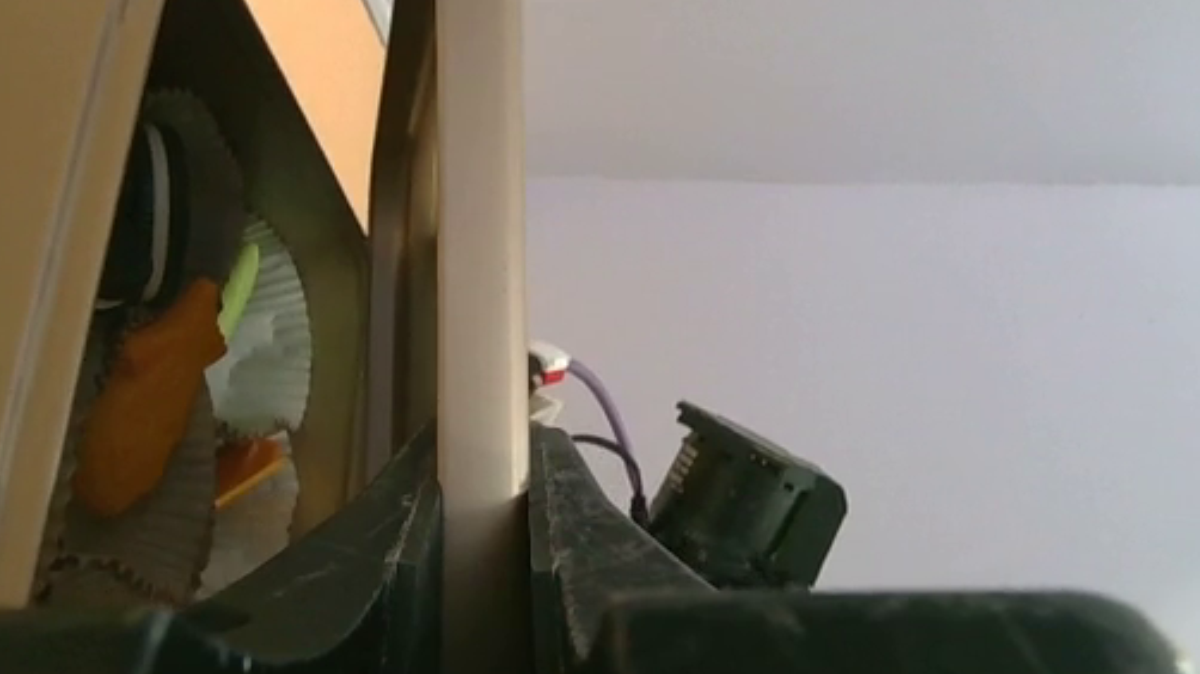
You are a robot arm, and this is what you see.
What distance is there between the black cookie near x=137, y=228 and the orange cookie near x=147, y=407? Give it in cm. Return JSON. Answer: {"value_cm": 4.5}
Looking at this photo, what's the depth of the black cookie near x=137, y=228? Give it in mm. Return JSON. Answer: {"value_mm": 224}
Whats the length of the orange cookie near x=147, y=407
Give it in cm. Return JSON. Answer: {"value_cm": 6.7}
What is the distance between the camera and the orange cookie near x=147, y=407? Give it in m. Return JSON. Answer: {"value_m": 0.235}
